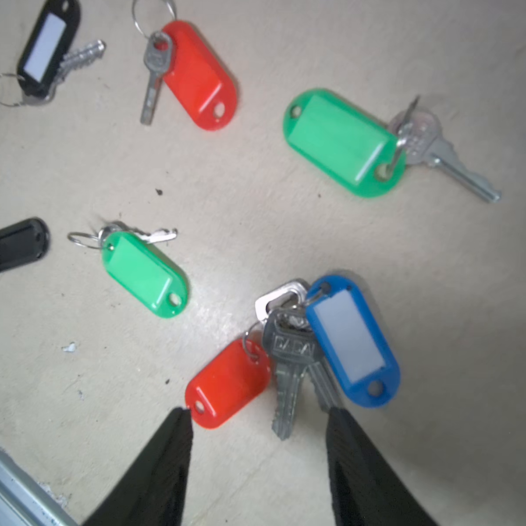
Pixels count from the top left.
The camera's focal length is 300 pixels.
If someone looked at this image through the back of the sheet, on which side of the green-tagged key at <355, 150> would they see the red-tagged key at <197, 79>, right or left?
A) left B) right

B

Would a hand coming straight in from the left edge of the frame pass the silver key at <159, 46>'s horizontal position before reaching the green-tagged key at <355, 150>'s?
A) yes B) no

A

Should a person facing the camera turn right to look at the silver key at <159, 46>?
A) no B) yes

B

